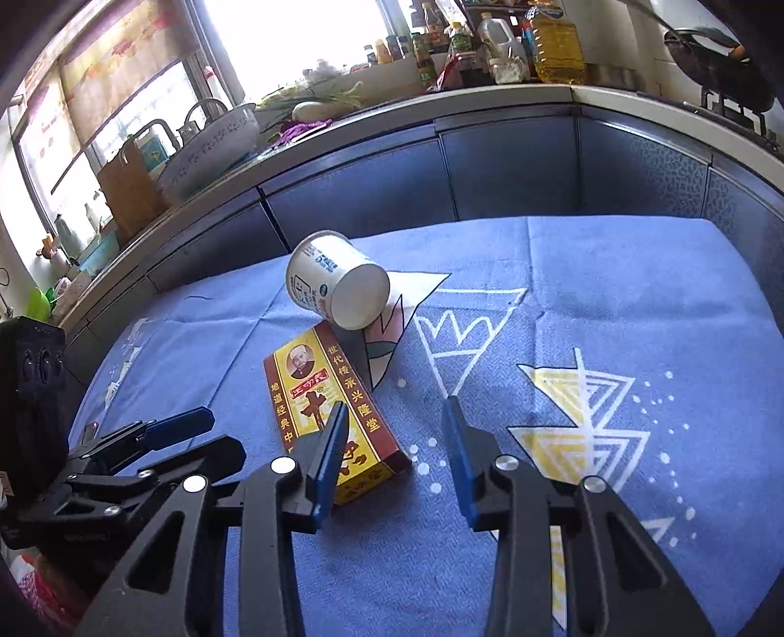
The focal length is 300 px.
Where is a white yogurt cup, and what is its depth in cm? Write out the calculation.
Position in the image: (330, 280)
Endpoints: (313, 310), (361, 252)
Apparent span = √((361 − 313)² + (310 − 252)²) = 75 px
Physical span ≈ 5.3 cm
Depth = focal length × physical span ÷ apparent span = 300 × 5.3 ÷ 75 = 21.2 cm
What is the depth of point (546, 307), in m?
0.177
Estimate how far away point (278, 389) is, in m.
0.188
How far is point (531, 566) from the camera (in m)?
0.042
